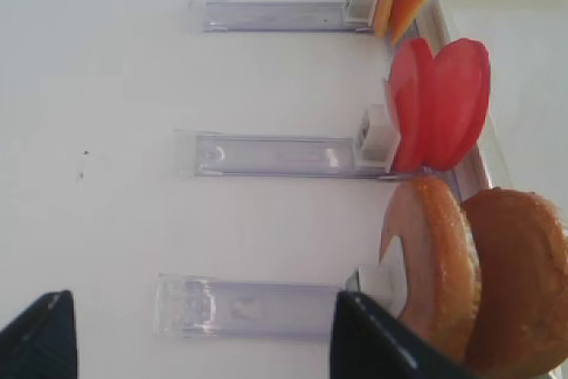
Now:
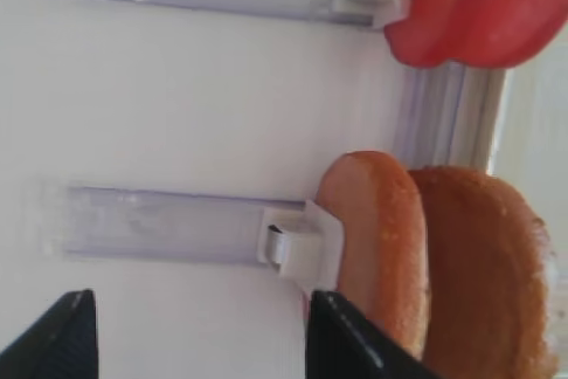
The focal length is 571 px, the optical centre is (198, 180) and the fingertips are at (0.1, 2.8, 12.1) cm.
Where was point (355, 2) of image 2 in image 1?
[370, 159]
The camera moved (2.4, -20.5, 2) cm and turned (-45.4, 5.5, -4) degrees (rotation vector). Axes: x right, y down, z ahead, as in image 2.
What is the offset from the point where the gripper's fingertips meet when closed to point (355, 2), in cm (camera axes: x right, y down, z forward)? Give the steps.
Same point in image 1: (370, 159)
Lens distortion: small
Without the rotation = (370, 159) rotated by (45.4, -5.5, 4) degrees = (395, -411)
Parallax in y = -411 - 2 = -413 px
Pixels from centre = -411 - 180 = -591 px
Depth = (focal length * move down - pixels from centre * move ahead) / parallax = (571 * (-20.5) - (-591) * 2) / (-413) = (-11705.5 - (-1182)) / (-413) = -10523.5 / (-413) = 25.5 cm
Right of the camera = (x - centre x) * depth / focal length = (355 - 198) * 25.5 / 571 = 7.0 cm
Down from the camera = (y - centre y) * depth / focal length = (2 - 180) * 25.5 / 571 = -7.9 cm
Offset = (right, down, depth) - fingertips = (7.0, -7.9, 25.5) - (0.1, 2.8, 12.1) = (6.9, -10.7, 13.4) cm
If I closed now, would that point be between the fingertips? no
